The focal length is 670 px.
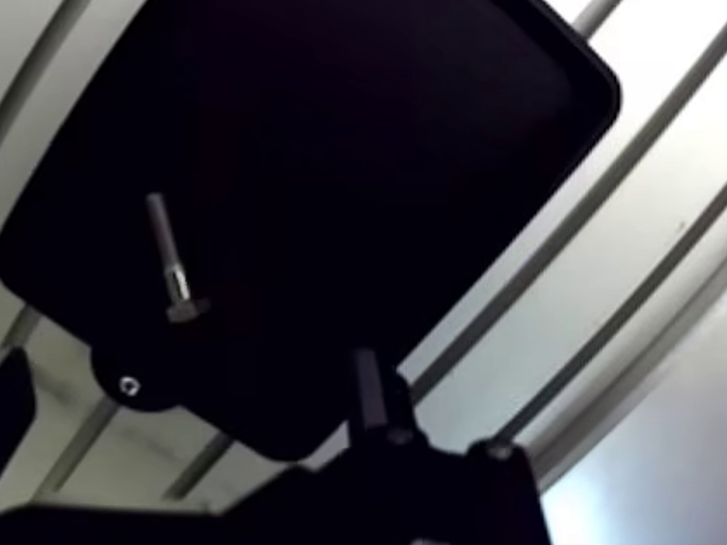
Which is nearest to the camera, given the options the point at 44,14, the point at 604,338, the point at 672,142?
the point at 44,14

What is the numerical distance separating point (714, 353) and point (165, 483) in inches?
10.28

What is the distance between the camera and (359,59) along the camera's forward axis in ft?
0.721

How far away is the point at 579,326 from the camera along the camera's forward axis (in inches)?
10.79

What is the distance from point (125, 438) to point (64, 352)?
0.159ft

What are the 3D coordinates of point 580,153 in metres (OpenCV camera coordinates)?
(0.078, -0.043, 0.226)

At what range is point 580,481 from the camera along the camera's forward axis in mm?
296

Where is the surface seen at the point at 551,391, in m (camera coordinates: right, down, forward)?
(0.085, 0.053, 0.289)

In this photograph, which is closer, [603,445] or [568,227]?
[568,227]

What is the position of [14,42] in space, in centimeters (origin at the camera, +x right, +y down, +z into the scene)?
(-12.5, -8.6, 20.8)

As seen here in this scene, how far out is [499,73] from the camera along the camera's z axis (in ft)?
0.742

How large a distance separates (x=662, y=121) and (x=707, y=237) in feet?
0.189

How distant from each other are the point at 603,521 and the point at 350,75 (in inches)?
9.79

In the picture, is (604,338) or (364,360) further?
(604,338)

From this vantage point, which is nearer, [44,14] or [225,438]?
[44,14]

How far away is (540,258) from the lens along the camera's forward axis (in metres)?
0.264

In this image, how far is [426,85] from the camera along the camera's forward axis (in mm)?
226

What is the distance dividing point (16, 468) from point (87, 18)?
20.8cm

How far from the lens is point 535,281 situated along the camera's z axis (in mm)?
265

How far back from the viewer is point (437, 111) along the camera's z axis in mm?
229

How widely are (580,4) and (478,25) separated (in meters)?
0.042

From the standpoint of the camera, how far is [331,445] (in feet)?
0.925

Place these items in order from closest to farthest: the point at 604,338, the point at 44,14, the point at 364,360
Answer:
the point at 364,360 → the point at 44,14 → the point at 604,338
